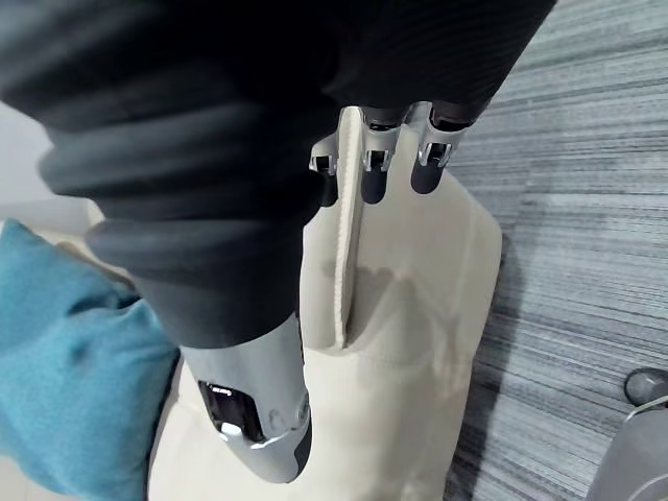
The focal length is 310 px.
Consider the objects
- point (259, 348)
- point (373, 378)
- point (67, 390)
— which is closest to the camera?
point (259, 348)

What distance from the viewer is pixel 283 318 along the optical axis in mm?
66

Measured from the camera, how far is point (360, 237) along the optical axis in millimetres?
297

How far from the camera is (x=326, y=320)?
282 millimetres

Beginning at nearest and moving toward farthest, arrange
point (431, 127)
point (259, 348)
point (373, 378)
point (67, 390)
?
point (259, 348) → point (431, 127) → point (373, 378) → point (67, 390)

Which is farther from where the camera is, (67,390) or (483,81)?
(67,390)

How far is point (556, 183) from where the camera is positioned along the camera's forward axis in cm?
52.7

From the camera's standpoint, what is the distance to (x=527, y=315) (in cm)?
52.8

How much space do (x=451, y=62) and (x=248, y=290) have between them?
0.195 feet

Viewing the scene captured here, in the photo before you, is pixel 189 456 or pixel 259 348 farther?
pixel 189 456

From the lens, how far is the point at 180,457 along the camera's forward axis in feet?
1.34

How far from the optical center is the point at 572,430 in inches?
18.56

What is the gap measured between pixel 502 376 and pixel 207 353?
606mm

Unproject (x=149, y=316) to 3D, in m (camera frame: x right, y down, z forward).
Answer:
(-0.262, 0.080, 0.470)

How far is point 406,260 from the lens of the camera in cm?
34.4

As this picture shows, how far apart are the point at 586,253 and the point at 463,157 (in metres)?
0.28

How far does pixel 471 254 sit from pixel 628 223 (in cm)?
24.8

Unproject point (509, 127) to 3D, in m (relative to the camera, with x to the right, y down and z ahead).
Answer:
(0.345, -0.253, 0.587)

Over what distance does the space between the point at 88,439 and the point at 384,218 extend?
49.0cm

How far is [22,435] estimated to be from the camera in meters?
0.42

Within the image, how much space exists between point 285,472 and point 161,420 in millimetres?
478

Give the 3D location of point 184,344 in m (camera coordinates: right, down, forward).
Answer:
(-0.028, 0.016, 0.062)

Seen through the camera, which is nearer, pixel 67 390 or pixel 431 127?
pixel 431 127
